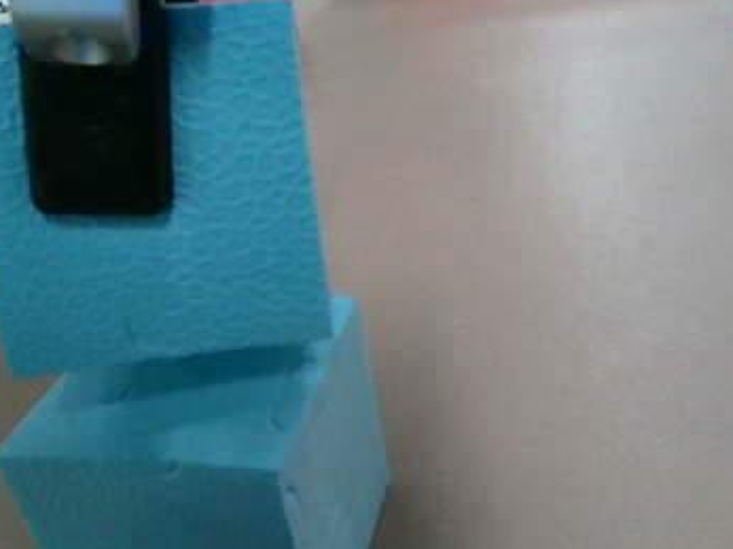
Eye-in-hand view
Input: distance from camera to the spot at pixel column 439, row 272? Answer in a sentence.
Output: The depth is 320 mm.
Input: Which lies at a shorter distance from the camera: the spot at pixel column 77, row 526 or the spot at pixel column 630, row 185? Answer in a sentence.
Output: The spot at pixel column 77, row 526 is the nearer one.
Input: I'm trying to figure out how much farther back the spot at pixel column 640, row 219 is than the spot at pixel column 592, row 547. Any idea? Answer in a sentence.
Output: That's about 142 mm.
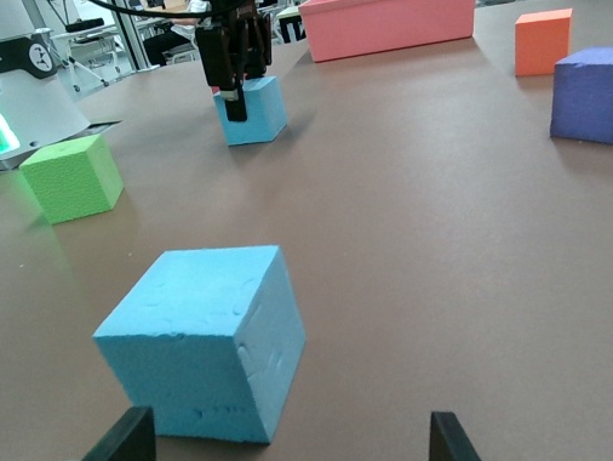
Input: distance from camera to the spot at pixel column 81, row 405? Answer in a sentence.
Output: The depth is 234 mm.
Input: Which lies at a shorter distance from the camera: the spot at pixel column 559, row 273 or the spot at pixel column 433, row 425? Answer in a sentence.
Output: The spot at pixel column 433, row 425 is the nearer one.
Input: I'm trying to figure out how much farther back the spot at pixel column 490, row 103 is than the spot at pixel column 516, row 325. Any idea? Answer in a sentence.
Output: That's about 291 mm.
